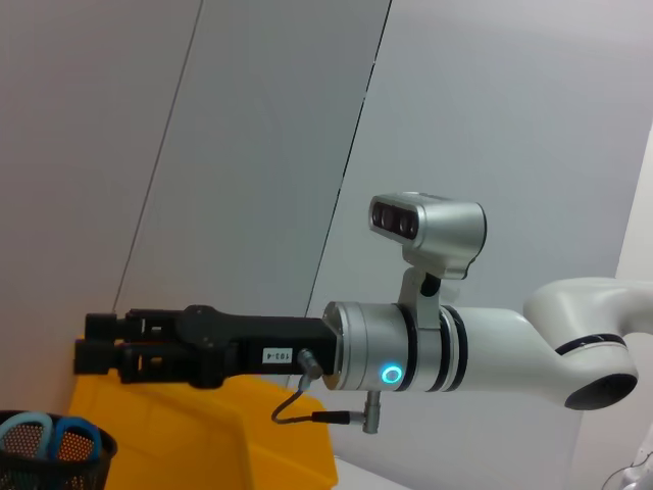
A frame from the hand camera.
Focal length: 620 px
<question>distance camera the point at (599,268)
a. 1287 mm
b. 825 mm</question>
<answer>b.</answer>
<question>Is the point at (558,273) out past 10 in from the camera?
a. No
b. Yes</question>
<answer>b.</answer>
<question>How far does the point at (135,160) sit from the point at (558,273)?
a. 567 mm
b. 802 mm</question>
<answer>a.</answer>
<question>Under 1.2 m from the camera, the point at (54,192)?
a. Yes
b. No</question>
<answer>a.</answer>
